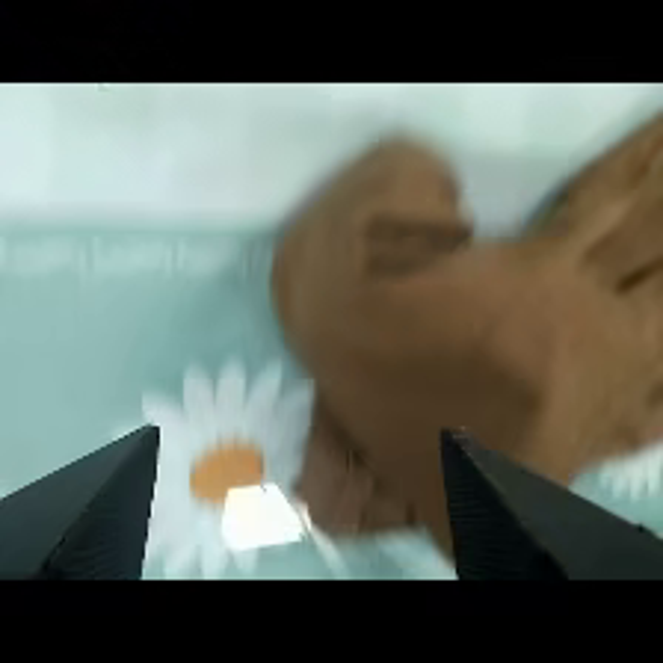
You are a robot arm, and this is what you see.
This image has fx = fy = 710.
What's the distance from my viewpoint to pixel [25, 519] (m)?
0.084 metres.

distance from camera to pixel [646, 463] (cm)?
49.6 centimetres.

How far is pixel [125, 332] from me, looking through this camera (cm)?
29.3 centimetres.

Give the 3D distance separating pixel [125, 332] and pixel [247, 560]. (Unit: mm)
134 millimetres.

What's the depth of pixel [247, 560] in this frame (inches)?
13.8 inches.

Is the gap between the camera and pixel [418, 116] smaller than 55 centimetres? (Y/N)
Y.

